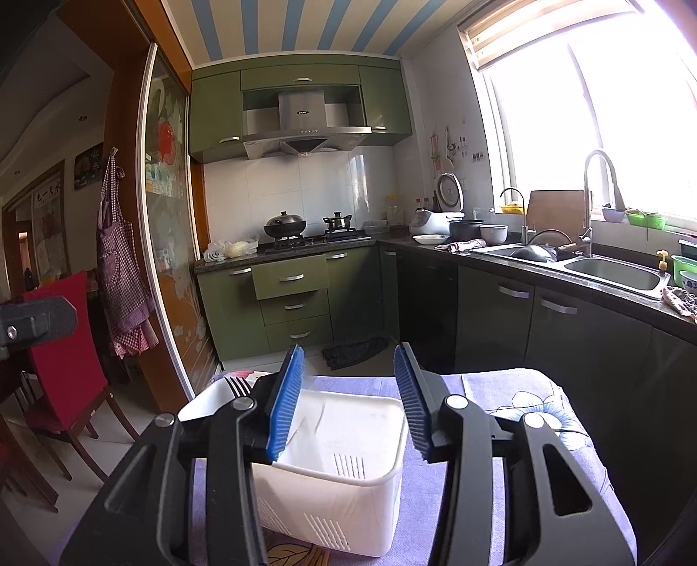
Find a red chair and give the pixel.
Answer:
(65, 348)

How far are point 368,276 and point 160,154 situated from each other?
157.5 centimetres

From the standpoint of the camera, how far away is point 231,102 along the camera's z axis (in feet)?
4.926

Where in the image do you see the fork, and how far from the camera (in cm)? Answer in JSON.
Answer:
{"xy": [238, 385], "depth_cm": 18.3}

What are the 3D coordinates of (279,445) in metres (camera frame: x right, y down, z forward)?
(-0.021, 0.049, 0.071)

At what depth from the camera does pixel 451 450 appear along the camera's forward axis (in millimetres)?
63

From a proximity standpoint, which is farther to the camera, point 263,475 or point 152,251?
point 152,251

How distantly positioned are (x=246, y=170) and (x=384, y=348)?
1817 mm

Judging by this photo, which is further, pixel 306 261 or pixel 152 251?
pixel 306 261

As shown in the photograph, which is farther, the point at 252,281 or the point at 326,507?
the point at 252,281

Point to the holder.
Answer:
(349, 440)

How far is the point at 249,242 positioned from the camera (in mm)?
2055

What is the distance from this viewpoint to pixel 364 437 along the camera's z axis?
0.474 ft

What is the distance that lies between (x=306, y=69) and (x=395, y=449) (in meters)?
2.320

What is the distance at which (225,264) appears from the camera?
1.609 m

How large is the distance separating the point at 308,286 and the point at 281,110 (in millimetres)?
1373

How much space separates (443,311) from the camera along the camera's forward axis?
1.192 meters

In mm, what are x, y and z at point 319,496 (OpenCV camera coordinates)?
(-13, 103, 103)

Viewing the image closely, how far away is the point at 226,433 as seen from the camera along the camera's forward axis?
0.204ft

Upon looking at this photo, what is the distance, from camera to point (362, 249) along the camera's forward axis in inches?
71.28
